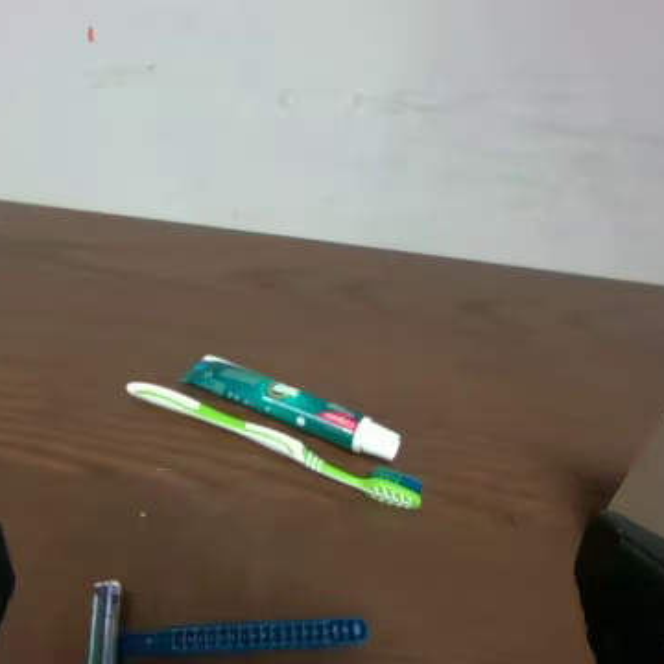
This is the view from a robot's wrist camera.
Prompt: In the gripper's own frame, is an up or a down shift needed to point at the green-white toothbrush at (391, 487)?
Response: down

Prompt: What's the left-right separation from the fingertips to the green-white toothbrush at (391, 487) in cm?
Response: 6.1 cm right

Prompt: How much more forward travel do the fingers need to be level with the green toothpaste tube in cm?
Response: 22.0 cm

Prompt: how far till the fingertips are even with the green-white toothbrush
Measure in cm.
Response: 18.4 cm

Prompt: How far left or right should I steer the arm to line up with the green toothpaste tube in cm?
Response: 3.2 cm right

